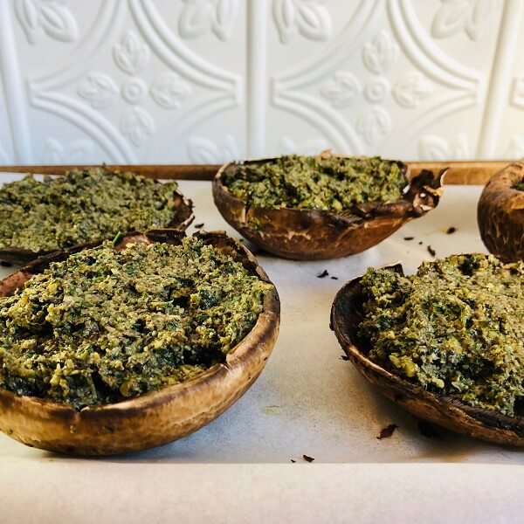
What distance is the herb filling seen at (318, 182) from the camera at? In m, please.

That's 0.427 m.

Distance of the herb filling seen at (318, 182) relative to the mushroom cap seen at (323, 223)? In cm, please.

Around 2.5 cm, point to point.

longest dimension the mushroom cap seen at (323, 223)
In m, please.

I'd say 0.096 m.

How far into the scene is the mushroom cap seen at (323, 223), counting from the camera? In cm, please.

41.1 cm or so.

